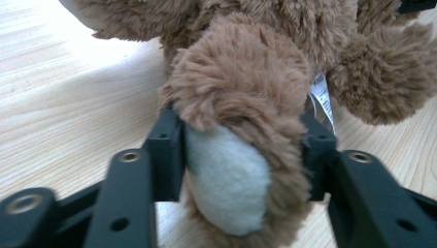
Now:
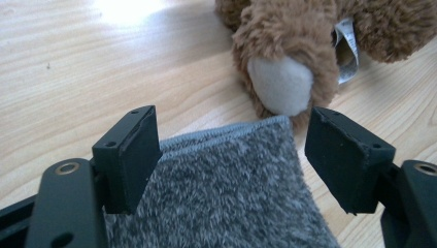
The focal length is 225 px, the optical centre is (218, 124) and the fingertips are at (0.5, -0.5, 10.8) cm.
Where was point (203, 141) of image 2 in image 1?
out of view
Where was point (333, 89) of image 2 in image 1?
[303, 198]
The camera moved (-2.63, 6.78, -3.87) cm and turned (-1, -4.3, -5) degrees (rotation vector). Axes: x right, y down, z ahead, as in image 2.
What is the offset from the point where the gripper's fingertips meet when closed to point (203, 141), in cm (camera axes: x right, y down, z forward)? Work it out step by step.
In image 1: out of view, so can't triangulate
Estimated depth ≈ 14.6 cm
Right of the camera = (x - centre x) · depth / focal length = (203 - 218) · 14.6 / 225 = -1.0 cm
Down from the camera = (y - centre y) · depth / focal length = (141 - 124) · 14.6 / 225 = 1.1 cm
Offset = (right, down, depth) - fingertips = (-1.0, 1.1, 14.6) - (0.5, -0.5, 10.8) = (-1.5, 1.6, 3.8) cm
Would the fingertips close on that exact spot? no
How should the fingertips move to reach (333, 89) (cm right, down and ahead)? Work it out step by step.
In image 1: (303, 198)
Lens distortion: small
Corrected for the turn = (303, 198) rotated by (1, 4.3, 5) degrees = (315, 204)
Parallax in y = 204 - 89 = 115 px
Pixels from centre = 204 - 124 = 80 px
Depth = (focal length · move down - pixels from centre · move ahead) / parallax = (225 · 6.78 - 80 · (-3.87)) / 115 = (1525.5 - (-309.6)) / 115 = 1835.1 / 115 = 16.0 cm
Right of the camera = (x - centre x) · depth / focal length = (333 - 218) · 16.0 / 225 = 8.2 cm
Down from the camera = (y - centre y) · depth / focal length = (89 - 124) · 16.0 / 225 = -2.5 cm
Offset = (right, down, depth) - fingertips = (8.2, -2.5, 16.0) - (0.5, -0.5, 10.8) = (7.7, -2.0, 5.2) cm
Would the fingertips close on that exact spot? no
